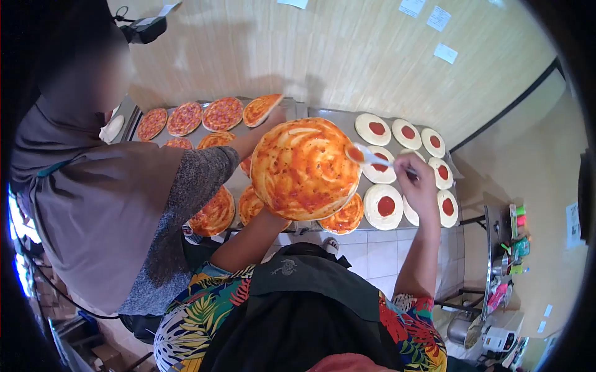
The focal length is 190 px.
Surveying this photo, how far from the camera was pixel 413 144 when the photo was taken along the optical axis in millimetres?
882

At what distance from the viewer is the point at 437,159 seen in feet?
2.913

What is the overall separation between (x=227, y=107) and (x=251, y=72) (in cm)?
19.7

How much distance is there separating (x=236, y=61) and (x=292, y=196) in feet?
2.182

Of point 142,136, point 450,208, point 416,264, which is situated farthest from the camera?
point 450,208

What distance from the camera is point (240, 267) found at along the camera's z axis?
1.074 feet

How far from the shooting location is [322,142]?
336mm

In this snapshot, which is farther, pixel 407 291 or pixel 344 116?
pixel 344 116

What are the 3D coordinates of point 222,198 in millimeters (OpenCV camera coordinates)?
(-287, 10, 650)

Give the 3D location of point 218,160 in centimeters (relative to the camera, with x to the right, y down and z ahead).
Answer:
(-18.0, -7.7, 38.2)

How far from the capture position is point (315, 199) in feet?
1.120

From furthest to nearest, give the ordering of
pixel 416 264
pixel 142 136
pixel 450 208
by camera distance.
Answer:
pixel 450 208, pixel 142 136, pixel 416 264

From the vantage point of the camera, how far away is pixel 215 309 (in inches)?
7.40

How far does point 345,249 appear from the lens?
1.414 metres

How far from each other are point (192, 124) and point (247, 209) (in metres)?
0.499

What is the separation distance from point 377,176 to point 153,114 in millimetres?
1177

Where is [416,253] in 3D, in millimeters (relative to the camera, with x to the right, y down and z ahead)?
(230, 115, 319)

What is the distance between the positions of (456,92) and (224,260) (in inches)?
47.67

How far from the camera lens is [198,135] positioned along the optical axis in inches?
29.11

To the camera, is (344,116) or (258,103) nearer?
(258,103)

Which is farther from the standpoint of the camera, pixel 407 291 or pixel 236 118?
pixel 236 118

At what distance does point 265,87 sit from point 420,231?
84.4cm

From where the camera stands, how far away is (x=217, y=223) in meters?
0.615
